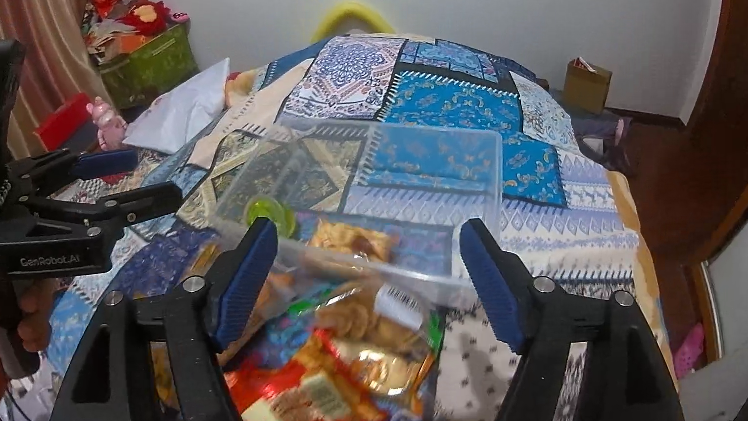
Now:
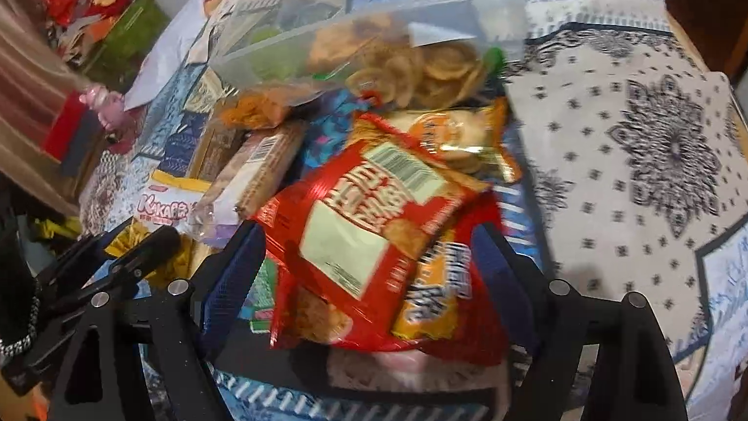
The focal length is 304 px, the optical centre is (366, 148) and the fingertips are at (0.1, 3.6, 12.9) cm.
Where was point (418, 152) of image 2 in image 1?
[345, 381]
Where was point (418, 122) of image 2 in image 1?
[358, 359]
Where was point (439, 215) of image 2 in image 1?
out of view
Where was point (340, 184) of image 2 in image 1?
[279, 395]
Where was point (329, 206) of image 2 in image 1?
[267, 405]
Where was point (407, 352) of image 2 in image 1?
out of view
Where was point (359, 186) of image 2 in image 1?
[290, 400]
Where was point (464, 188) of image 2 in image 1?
[362, 418]
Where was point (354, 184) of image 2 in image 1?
[288, 398]
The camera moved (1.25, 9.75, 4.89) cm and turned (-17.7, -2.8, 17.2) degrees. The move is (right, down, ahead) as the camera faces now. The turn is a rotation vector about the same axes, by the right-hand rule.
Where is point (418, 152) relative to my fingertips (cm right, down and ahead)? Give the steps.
In image 1: (345, 381)
Lens distortion: too large to triangulate
Estimated depth: about 14.2 cm
Right of the camera = (x - centre x) * depth / focal length = (418 - 366) * 14.2 / 304 = 2.4 cm
Down from the camera = (y - centre y) * depth / focal length = (152 - 148) * 14.2 / 304 = 0.2 cm
From the fingertips = (right, down, depth) - fingertips = (2.4, 0.2, 14.2) - (0.1, 3.6, 12.9) = (2.3, -3.4, 1.3) cm
Is that point where the fingertips would close? no
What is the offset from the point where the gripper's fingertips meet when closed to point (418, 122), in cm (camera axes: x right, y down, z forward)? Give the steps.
In image 1: (358, 359)
Lens distortion: too large to triangulate
Estimated depth: about 17.3 cm
Right of the camera = (x - centre x) * depth / focal length = (418 - 366) * 17.3 / 304 = 3.0 cm
Down from the camera = (y - centre y) * depth / focal length = (122 - 148) * 17.3 / 304 = -1.5 cm
From the fingertips = (right, down, depth) - fingertips = (3.0, -1.5, 17.3) - (0.1, 3.6, 12.9) = (2.9, -5.1, 4.4) cm
Is that point where the fingertips would close? no
